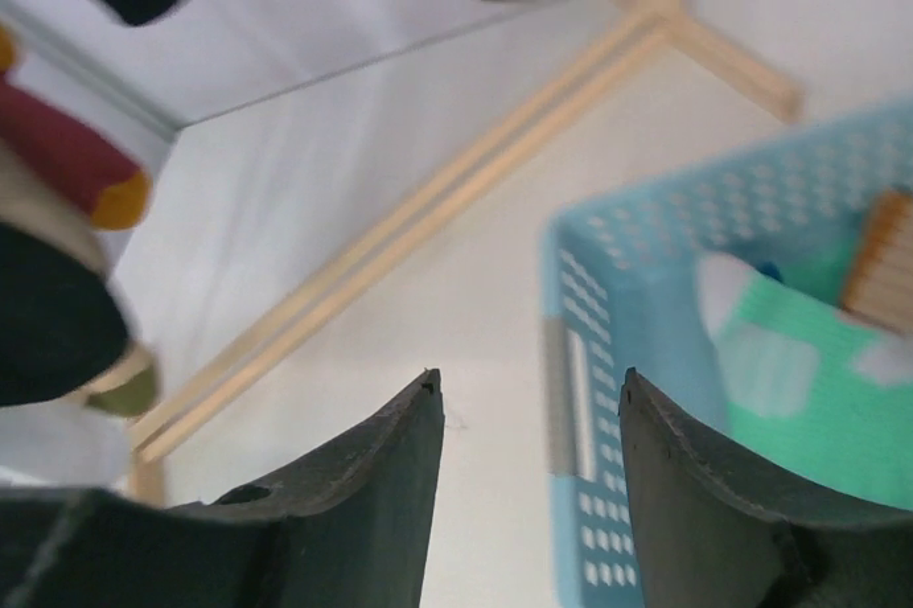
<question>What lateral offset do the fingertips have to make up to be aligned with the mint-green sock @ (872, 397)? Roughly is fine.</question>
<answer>0.15 m right</answer>
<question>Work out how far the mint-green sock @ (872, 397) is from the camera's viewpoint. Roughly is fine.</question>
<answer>~0.26 m</answer>
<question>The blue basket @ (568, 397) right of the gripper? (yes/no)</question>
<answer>yes</answer>
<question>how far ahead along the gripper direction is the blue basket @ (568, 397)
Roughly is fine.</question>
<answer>~0.06 m</answer>
